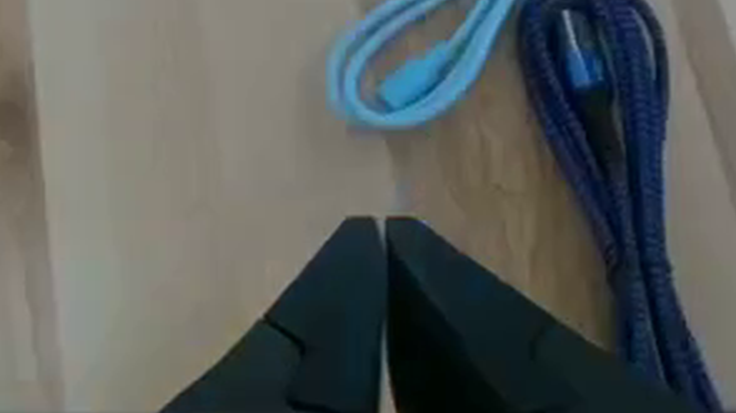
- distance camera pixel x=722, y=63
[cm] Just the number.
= 23.8
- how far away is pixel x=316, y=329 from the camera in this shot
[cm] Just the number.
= 7.4
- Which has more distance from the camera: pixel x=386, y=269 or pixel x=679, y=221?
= pixel x=679, y=221
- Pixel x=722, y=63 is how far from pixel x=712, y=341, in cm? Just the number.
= 7.8
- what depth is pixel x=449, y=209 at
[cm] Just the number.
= 21.8
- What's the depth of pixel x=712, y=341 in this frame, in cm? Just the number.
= 22.3
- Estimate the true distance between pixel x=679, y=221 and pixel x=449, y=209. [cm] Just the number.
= 6.4
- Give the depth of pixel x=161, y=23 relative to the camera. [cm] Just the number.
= 21.3
